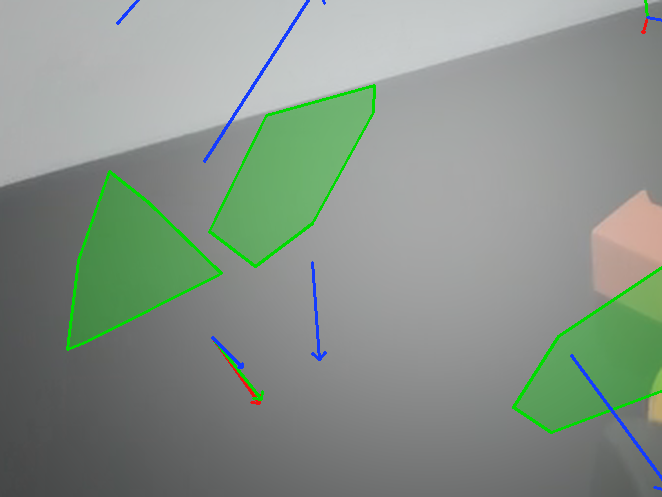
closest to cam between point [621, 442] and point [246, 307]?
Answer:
Point [621, 442]
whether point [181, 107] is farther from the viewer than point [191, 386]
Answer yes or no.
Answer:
Yes
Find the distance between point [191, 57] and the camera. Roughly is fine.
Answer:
0.71 meters
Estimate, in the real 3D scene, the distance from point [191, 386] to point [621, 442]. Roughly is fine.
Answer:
0.47 meters
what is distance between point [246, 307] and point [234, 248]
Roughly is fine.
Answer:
0.05 meters
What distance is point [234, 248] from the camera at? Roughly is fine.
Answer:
0.65 meters
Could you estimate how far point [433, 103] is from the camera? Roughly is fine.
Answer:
0.73 meters
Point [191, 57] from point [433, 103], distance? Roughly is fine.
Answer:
0.15 meters
